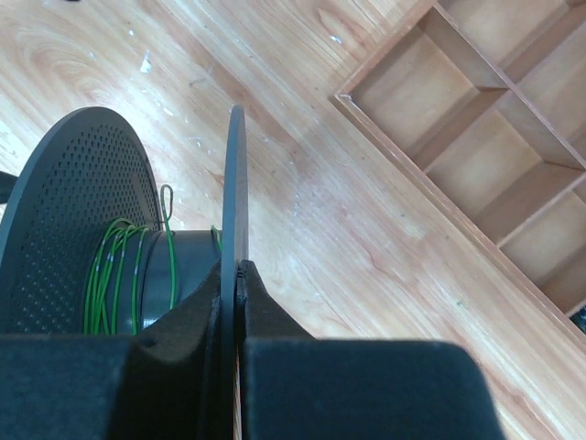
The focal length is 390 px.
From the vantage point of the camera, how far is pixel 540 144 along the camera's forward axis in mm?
329

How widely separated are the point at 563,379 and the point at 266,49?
419 millimetres

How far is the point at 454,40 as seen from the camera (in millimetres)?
295

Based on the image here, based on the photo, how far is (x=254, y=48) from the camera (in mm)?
322

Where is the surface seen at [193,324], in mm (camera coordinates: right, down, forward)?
(-22, 22, 83)

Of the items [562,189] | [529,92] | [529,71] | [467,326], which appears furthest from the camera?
[467,326]

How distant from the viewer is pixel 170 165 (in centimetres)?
34.5

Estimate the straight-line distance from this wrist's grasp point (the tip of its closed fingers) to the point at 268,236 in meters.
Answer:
0.217

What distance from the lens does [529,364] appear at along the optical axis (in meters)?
0.406

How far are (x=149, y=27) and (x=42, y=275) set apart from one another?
26.6 centimetres

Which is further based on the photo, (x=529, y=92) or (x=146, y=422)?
(x=529, y=92)

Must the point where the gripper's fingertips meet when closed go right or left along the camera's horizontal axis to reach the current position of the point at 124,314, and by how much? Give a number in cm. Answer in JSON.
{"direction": "left", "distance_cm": 4.5}

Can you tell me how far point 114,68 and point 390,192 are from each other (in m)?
0.263

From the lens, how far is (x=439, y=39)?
31.1cm

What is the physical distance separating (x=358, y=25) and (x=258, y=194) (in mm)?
161

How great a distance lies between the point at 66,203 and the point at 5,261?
37 millimetres

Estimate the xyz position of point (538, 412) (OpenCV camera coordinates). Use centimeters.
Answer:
(24.5, 19.3, 42.1)

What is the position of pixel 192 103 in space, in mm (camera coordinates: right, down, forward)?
(-87, -101, 331)

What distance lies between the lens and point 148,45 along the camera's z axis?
318mm

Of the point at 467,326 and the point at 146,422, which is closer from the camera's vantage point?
the point at 146,422

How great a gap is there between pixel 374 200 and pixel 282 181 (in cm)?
8.3

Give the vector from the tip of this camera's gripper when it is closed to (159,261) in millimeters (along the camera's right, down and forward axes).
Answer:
(-35, -1, 14)

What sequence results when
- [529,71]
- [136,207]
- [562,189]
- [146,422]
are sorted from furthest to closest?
[562,189] → [529,71] → [136,207] → [146,422]

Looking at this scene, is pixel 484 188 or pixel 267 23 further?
pixel 484 188

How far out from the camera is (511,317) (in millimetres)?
392

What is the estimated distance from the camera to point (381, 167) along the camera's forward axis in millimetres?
351

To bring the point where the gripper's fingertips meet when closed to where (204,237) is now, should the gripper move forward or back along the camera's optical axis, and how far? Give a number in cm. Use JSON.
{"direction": "forward", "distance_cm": 2.8}
